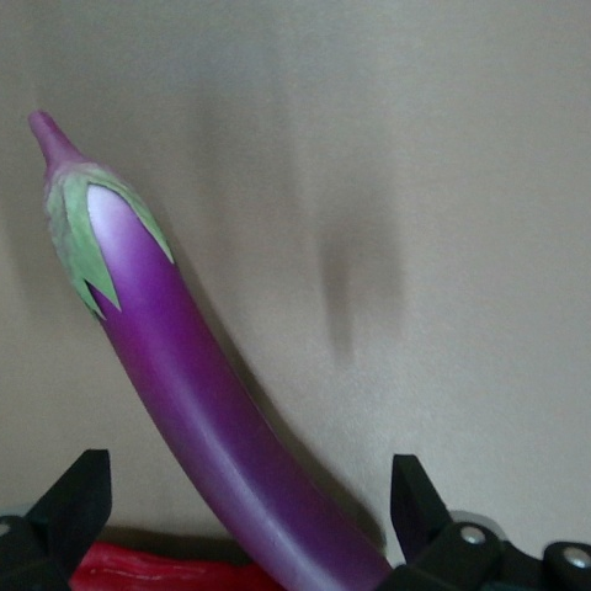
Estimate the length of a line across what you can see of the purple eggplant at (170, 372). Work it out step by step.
Physical size ~ 3.2 cm
Endpoints: (139, 394), (216, 342)
Size in pixels = sqrt((216 - 139)**2 + (394 - 342)**2) = 93 px
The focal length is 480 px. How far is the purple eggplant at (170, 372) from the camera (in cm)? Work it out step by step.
Distance = focal length * physical size / size in pixels = 480 * 3.2 / 93 = 16.5 cm
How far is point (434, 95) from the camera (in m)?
0.18
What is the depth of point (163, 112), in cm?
18.3
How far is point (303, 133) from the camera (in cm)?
18.3
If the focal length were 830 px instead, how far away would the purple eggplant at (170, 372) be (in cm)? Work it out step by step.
Distance = focal length * physical size / size in pixels = 830 * 3.2 / 93 = 28.6 cm
